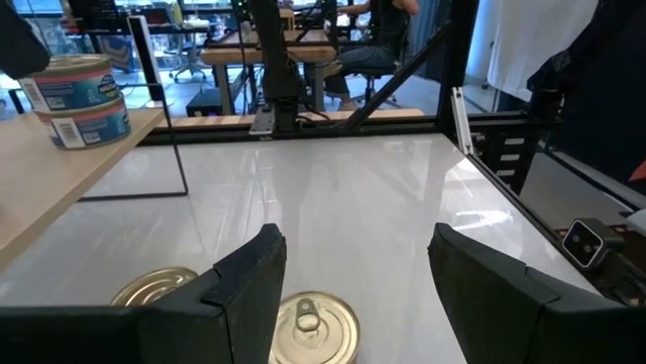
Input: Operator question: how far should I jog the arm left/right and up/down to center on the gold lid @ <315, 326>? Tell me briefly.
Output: Correction is 20 mm to the left and 155 mm down.
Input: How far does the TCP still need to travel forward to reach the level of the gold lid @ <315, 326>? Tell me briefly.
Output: 127 mm or so.
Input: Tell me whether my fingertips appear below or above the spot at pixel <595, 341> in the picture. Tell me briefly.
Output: The fingertips appear above the spot at pixel <595, 341> in the picture.
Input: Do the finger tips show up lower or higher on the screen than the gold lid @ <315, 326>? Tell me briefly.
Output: The finger tips are higher in the picture.
